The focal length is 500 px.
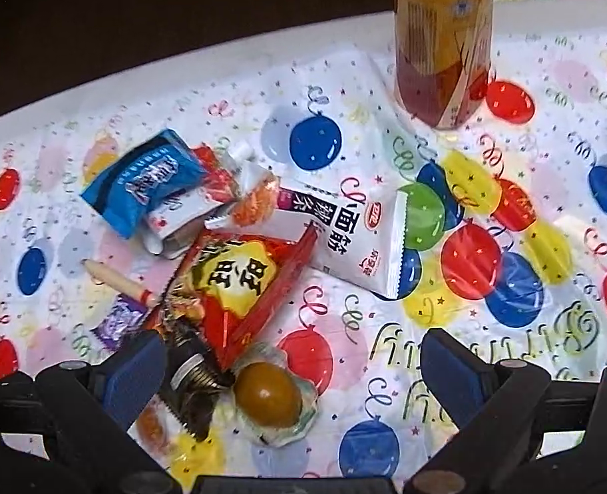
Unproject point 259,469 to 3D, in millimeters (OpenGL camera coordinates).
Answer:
(-28, -148, -307)

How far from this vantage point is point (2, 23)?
1861 mm

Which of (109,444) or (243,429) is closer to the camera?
(109,444)

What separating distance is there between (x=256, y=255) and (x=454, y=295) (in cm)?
13.5

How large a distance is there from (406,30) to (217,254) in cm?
19.1

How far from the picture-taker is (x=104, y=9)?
1.686 m

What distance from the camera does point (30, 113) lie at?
486 mm

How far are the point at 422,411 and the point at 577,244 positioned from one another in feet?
0.520

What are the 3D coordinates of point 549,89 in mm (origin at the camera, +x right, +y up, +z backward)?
(208, 130, -368)

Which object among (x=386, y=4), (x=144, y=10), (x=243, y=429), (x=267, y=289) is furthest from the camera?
(x=144, y=10)

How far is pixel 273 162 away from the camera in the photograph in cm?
39.5

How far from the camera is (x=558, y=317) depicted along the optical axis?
30.1 centimetres

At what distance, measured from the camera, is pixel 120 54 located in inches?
60.85

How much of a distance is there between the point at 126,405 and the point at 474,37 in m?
0.292

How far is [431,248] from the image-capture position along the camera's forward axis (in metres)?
0.341

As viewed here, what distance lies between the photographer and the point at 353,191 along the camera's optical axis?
0.370m

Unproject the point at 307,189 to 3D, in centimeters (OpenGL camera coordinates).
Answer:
(0.2, 3.7, -31.7)

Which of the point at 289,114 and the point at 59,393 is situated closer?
the point at 59,393

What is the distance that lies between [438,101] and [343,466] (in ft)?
0.855

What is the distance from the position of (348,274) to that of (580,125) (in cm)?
22.6

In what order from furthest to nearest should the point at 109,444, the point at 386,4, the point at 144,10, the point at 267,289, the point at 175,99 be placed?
the point at 144,10 > the point at 386,4 > the point at 175,99 > the point at 267,289 > the point at 109,444

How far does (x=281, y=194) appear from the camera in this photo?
319 mm

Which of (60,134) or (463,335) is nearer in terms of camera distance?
(463,335)
